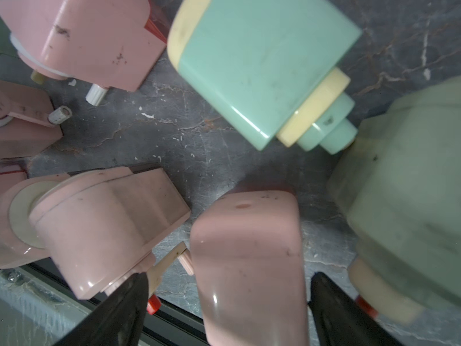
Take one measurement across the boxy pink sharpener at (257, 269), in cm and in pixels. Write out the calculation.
True span ≈ 4.9 cm
Edges: (195, 275), (303, 266)
Span in the image = √((303 - 195)² + (275 - 266)²) = 108 px
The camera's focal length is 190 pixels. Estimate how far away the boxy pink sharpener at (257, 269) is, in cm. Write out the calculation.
Distance from the camera = focal length · true span / span in the image = 190 · 4.9 / 108 = 8.6 cm
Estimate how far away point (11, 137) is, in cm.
17.5
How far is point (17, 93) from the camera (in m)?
0.18
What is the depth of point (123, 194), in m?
0.13
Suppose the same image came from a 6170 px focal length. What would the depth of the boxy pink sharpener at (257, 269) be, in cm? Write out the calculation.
Distance from the camera = focal length · true span / span in the image = 6170 · 4.9 / 108 = 279.9 cm
